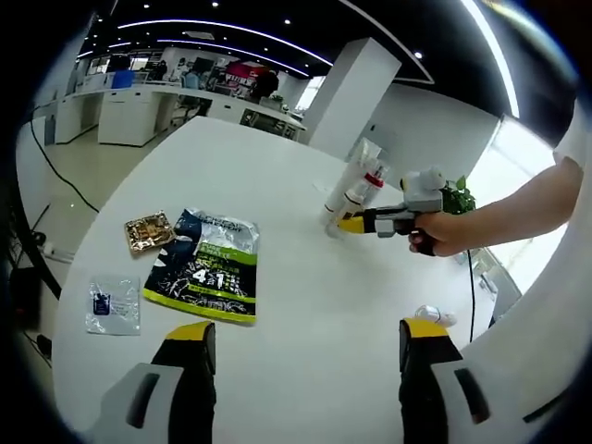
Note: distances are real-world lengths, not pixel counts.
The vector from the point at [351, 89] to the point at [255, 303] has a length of two thousand eight hundred seventy-six millimetres.
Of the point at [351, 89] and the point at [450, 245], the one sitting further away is the point at [351, 89].
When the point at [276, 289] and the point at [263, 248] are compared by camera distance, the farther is the point at [263, 248].
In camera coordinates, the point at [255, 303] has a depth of one hundred eighty-nine millimetres.
